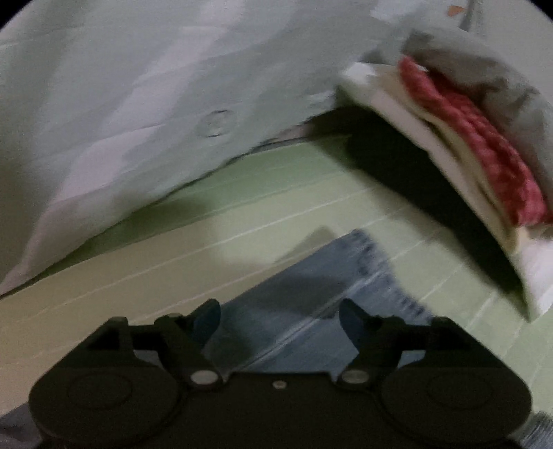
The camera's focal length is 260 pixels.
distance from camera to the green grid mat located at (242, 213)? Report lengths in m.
About 0.254 meters
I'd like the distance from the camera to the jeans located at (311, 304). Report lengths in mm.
About 174 millimeters
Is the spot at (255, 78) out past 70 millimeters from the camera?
Yes
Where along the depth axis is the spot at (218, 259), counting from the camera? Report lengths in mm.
About 211 millimeters
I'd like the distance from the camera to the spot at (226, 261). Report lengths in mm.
About 210 millimeters
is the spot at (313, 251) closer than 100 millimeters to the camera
No
